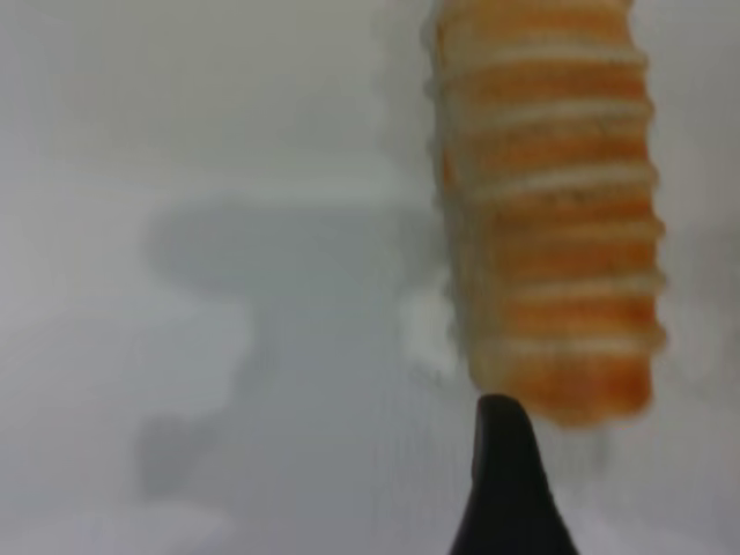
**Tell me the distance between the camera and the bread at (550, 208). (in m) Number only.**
0.206

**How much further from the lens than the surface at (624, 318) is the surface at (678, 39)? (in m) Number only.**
0.050

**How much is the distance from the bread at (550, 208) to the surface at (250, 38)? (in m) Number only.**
0.115

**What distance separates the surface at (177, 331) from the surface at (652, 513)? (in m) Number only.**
0.174

